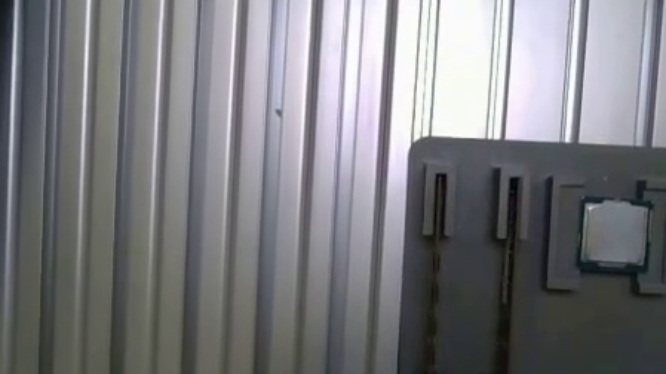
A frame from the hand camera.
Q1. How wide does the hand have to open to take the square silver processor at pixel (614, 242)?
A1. 3.3 centimetres or so.

